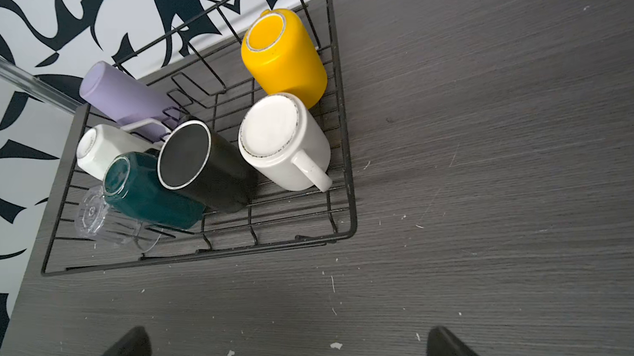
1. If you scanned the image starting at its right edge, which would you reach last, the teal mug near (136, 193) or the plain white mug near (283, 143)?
the teal mug
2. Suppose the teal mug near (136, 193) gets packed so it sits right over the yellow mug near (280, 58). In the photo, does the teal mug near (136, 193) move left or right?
right
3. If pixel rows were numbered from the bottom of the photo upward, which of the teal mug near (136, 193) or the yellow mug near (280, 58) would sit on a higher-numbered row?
the yellow mug
